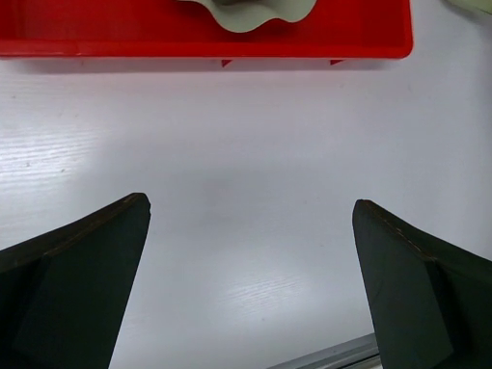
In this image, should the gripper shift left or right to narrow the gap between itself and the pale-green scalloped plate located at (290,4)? right
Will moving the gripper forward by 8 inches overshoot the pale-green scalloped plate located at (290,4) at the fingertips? no
